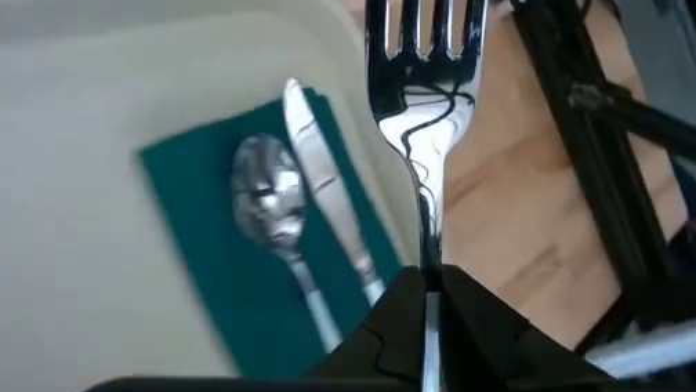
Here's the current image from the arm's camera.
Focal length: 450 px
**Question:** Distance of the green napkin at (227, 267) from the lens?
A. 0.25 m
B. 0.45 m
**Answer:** A

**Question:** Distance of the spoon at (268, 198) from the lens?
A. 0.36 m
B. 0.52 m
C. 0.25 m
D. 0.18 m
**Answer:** C

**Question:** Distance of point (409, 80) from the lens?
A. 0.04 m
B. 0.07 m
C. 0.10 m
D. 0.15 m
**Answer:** C

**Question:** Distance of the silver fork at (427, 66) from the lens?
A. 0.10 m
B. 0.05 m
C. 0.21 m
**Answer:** A

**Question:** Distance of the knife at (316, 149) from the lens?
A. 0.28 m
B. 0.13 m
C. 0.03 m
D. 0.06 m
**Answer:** A

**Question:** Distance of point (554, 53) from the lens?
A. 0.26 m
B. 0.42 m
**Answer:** B

